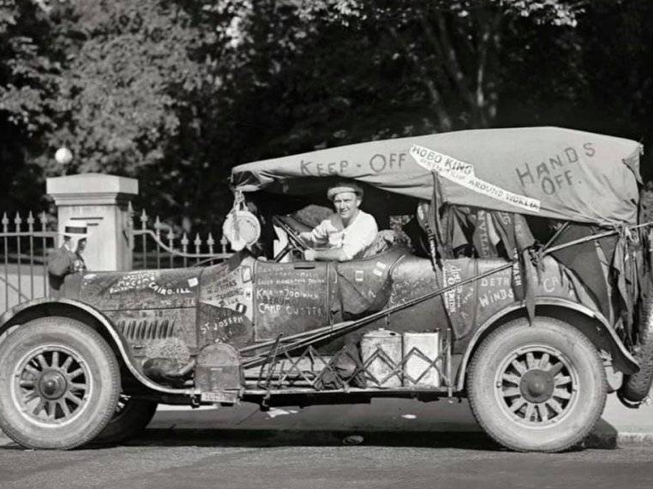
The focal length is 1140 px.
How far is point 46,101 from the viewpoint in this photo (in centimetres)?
2573

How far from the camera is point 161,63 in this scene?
79.3ft

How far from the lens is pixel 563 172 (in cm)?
796

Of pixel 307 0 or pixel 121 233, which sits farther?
pixel 307 0

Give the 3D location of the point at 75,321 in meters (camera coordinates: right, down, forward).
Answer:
(-1.83, 0.56, 8.33)

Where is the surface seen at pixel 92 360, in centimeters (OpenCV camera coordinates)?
(-167, 83, 816)

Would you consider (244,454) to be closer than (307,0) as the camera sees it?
Yes

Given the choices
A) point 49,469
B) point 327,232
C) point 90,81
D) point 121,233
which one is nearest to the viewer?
point 49,469

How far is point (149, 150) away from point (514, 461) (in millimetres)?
20330

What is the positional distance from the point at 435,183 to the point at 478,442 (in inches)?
79.9

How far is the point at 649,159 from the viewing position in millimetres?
23713

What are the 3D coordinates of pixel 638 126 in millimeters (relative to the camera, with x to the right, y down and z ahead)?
(6591, -2503, 24181)

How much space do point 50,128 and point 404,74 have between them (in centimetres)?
943

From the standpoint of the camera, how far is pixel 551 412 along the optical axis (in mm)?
7795

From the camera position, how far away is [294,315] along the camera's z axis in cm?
813

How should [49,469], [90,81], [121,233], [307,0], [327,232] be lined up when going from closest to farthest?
[49,469] < [327,232] < [121,233] < [307,0] < [90,81]

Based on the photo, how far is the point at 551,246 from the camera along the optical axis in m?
7.98

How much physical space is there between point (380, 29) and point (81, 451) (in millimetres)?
14858

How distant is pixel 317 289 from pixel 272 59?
58.1 feet

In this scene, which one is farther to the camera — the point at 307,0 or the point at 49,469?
the point at 307,0

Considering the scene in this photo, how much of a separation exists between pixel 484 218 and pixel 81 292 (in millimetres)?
3025

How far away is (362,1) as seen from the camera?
18521 mm

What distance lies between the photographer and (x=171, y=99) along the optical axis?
80.0ft
